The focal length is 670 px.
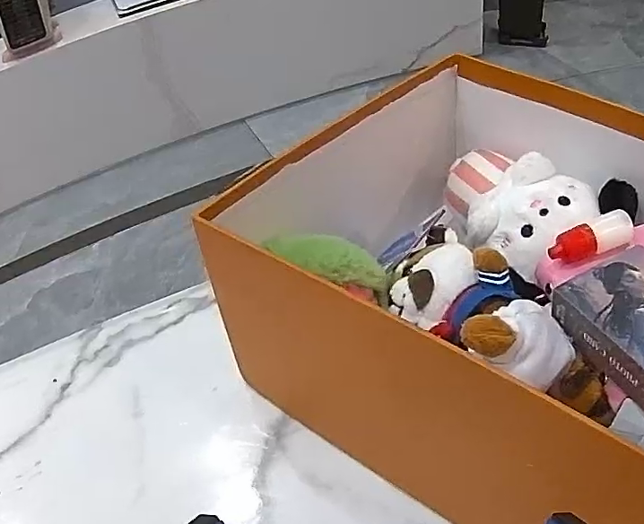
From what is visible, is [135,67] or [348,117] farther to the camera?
[135,67]

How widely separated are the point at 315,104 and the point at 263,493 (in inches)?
50.01

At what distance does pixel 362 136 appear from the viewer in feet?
1.215

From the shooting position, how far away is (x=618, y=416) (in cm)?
26.0

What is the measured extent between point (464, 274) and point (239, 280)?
10.5cm

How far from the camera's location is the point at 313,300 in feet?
0.873

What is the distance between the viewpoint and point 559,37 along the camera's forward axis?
1702mm

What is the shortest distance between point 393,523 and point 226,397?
0.123 m

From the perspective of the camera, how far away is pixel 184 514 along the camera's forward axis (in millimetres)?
314

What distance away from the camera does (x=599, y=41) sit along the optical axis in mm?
1666

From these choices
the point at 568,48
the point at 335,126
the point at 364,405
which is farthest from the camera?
the point at 568,48

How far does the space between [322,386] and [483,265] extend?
0.306ft

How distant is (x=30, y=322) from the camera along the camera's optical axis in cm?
106.8

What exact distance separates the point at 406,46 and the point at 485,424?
4.685ft

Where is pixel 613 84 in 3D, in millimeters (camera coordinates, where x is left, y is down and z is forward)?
(-679, -447, 1464)

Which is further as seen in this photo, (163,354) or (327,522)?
(163,354)

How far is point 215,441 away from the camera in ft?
1.136

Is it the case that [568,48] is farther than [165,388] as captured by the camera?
Yes

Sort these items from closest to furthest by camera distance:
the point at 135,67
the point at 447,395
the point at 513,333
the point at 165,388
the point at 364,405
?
the point at 447,395, the point at 513,333, the point at 364,405, the point at 165,388, the point at 135,67

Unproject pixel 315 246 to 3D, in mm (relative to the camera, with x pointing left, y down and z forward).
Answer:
(4, -8, 346)

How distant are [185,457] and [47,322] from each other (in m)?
0.820

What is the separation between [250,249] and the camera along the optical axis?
27.9 cm

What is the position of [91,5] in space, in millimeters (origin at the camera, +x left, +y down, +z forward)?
(526, -591, 1381)
